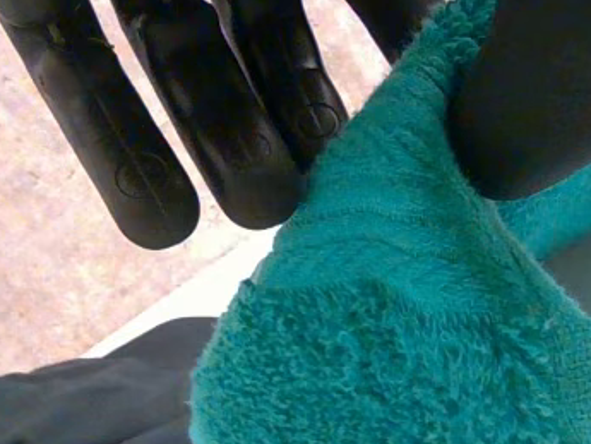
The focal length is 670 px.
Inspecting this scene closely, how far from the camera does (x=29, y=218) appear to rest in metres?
0.642

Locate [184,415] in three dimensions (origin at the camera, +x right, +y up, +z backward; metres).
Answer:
(-0.053, -0.093, -0.323)

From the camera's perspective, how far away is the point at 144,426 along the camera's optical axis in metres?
0.344

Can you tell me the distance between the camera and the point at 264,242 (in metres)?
0.674

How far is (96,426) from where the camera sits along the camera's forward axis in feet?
1.174

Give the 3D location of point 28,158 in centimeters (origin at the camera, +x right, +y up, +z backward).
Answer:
(-24.5, 5.8, -63.3)

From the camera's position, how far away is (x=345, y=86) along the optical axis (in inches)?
28.06

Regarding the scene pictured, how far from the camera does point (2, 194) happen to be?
632 millimetres

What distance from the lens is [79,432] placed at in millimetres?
359

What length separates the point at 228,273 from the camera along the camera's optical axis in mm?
651

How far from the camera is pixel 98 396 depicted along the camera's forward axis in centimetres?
37.2

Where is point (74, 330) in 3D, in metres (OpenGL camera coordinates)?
(-0.216, -0.106, -0.671)
